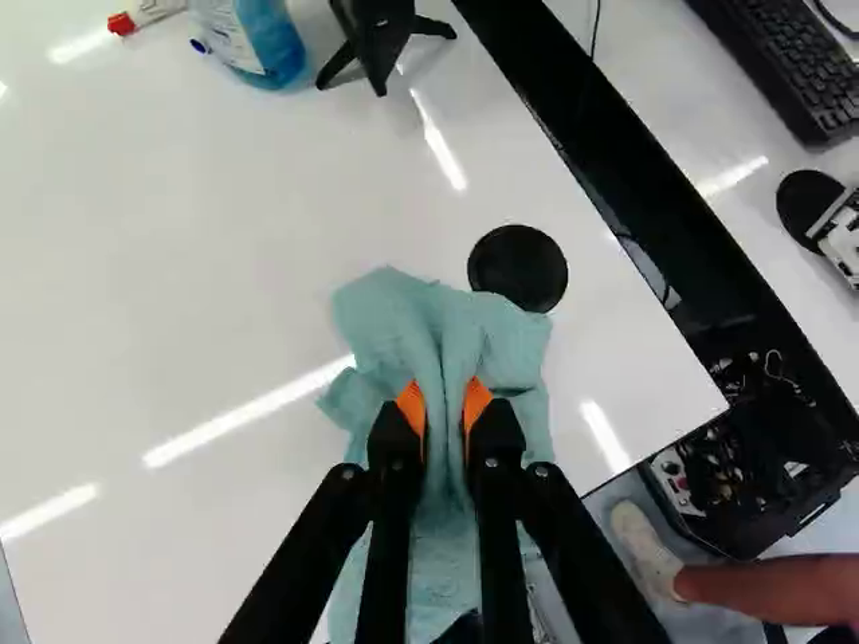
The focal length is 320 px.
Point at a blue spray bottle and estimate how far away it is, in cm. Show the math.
Location: (251, 34)
Endpoints: (207, 44), (301, 44)
Size in the image = 301 - 207 = 94 px
Real size ~ 8.7 cm
Depth = focal length * real size / size in the image = 320 * 8.7 / 94 = 29.6 cm
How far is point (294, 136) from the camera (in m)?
0.32
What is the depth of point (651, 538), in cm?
88.9
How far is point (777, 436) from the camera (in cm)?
78.7
